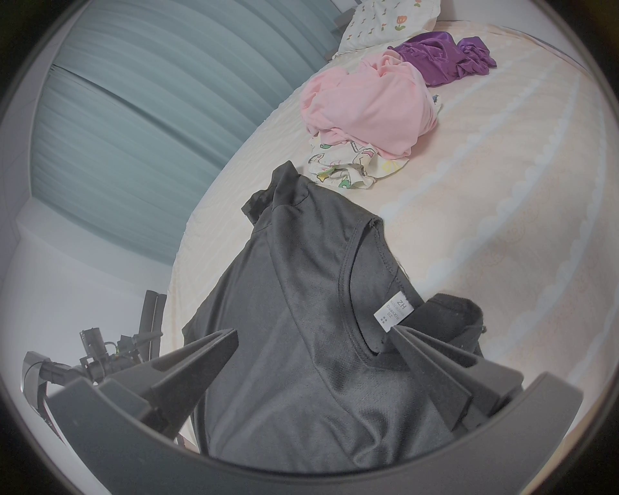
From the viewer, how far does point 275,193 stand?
26.7 centimetres

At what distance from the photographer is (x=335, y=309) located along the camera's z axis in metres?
0.155

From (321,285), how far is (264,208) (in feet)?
0.681

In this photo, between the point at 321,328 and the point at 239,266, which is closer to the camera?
the point at 321,328

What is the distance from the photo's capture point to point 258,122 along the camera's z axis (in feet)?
3.642

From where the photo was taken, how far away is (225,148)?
1193 mm

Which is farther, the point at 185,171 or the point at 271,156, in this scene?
the point at 185,171

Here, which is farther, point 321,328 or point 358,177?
point 358,177

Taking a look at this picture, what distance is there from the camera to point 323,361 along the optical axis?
0.139 metres

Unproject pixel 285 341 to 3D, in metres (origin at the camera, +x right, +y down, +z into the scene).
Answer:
(-0.028, 0.111, 0.182)

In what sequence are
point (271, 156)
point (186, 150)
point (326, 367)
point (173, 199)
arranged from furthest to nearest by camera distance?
point (173, 199)
point (186, 150)
point (271, 156)
point (326, 367)

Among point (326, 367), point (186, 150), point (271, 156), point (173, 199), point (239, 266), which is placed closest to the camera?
point (326, 367)

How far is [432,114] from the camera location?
13.4cm

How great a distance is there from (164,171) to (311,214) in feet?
5.665

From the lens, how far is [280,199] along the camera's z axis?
25.6 cm

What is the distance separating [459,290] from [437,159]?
0.462 ft

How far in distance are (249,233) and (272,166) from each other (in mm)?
200

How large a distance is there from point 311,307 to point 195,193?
1.769m

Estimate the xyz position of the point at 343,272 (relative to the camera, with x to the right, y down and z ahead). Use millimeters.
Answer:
(35, 24, 166)

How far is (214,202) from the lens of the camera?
73.3 centimetres

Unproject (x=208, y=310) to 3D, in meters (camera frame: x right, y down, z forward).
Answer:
(-0.224, 0.139, 0.323)

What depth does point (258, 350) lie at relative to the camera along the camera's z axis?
0.661 ft

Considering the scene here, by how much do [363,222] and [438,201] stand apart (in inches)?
3.09
